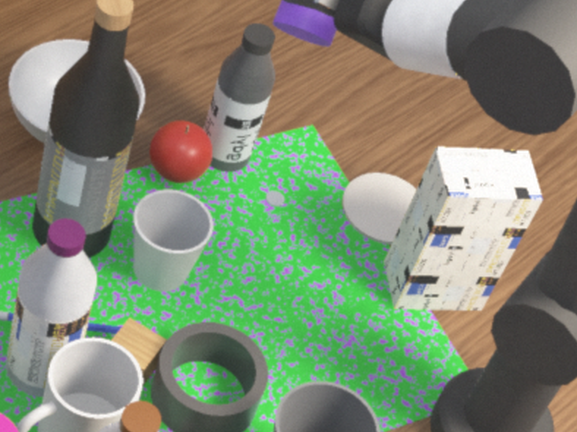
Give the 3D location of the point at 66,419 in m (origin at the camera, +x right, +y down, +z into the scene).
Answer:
(-0.183, 0.168, 1.311)

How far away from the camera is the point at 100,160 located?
4.570 feet

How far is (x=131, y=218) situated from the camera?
154.8 cm

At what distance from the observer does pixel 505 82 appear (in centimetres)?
107.9

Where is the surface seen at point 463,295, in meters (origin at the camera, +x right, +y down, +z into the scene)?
(0.169, 0.077, 1.548)

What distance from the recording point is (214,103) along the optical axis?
1.56 metres

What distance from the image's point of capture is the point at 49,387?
131.3 cm

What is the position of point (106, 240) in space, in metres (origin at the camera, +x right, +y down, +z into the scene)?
(-0.173, 0.024, 1.510)

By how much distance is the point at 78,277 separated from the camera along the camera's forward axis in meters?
1.29

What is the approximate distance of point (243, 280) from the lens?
1.53 m

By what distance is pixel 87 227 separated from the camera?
1.47 metres

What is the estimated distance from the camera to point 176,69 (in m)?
1.69
